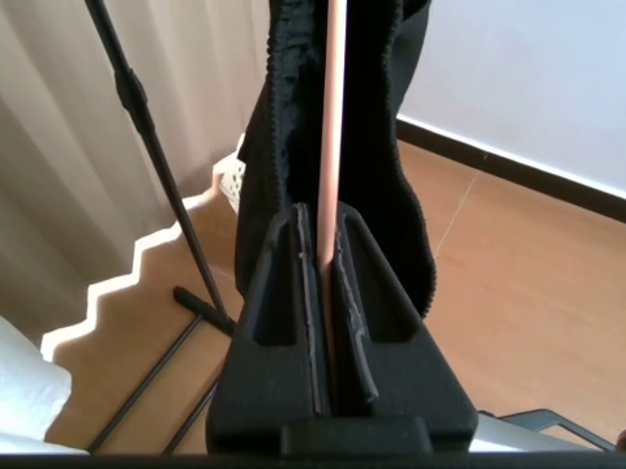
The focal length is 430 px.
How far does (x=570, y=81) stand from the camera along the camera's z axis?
45.45 inches

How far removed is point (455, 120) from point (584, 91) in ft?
1.152

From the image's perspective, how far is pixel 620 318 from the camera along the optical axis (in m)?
1.212

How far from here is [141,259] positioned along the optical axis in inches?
53.17

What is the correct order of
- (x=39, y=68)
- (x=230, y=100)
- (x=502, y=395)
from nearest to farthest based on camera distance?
1. (x=39, y=68)
2. (x=502, y=395)
3. (x=230, y=100)

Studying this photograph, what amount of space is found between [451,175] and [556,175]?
313mm

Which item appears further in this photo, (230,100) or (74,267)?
(230,100)

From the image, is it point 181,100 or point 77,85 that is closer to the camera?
point 77,85

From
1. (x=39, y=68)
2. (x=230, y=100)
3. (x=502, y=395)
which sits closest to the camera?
(x=39, y=68)

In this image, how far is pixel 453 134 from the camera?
1.447 metres

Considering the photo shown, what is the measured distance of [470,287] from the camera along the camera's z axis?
1.279 metres

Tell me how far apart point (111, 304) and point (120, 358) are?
0.190 metres

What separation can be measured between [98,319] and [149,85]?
699 millimetres

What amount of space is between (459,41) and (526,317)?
0.794 meters

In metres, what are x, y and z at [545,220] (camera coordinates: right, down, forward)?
(0.756, -0.044, 1.422)

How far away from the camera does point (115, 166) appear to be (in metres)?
1.112

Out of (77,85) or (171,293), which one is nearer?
(77,85)

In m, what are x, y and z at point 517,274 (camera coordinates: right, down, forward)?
(0.610, 0.120, 1.305)

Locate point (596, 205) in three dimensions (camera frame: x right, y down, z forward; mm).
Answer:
(899, -93, 1394)

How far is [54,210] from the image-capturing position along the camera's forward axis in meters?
0.993

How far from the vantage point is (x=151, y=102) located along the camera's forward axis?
1121 mm

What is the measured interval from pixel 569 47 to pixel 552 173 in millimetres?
427

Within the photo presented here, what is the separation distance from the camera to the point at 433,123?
1.440m
